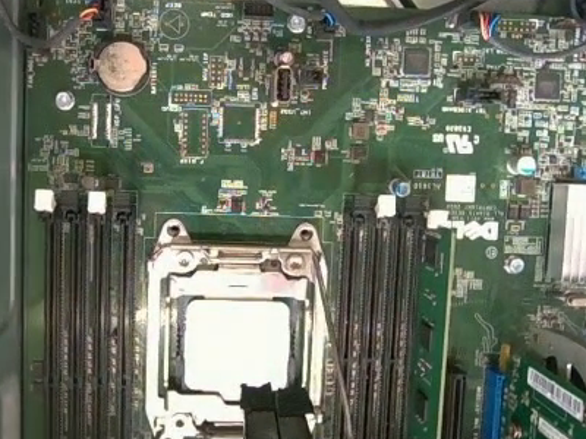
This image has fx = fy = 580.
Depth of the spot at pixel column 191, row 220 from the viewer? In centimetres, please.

24.6 centimetres

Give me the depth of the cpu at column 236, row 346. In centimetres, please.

24.7 centimetres

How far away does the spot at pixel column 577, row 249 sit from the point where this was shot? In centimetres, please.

25.9 centimetres

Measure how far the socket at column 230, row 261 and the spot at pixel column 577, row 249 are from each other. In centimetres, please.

14.9 centimetres

